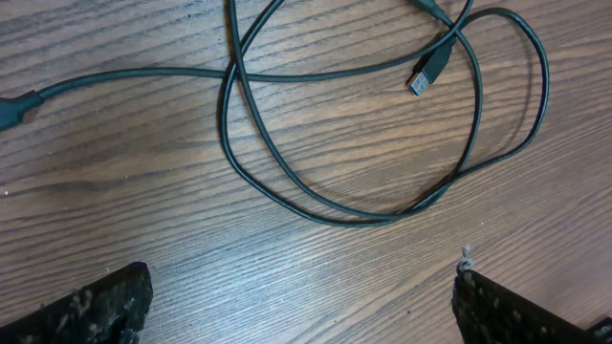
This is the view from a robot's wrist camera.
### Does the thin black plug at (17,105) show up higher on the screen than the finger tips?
Yes.

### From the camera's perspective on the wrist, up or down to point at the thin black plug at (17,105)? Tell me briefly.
In the picture, up.

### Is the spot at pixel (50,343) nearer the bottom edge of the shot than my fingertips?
Yes.

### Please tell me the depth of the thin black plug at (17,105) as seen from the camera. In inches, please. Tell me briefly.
Estimated at 5.9 in.

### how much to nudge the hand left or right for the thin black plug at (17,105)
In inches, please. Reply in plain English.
5.5 in left to line up with the thin black plug at (17,105).

